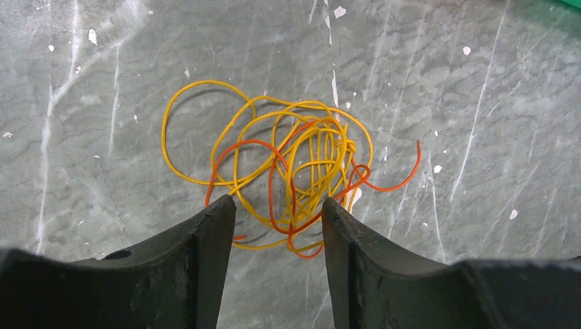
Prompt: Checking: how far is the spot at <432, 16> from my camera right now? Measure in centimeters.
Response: ~21.4 cm

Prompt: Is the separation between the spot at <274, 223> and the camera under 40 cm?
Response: yes

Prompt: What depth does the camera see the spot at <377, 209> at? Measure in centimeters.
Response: ~22.5 cm

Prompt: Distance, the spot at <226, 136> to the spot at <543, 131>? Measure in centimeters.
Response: ~28.8 cm

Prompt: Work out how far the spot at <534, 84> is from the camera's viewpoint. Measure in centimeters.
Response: ~25.7 cm

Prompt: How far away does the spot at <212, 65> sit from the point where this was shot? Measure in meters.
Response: ~0.173 m

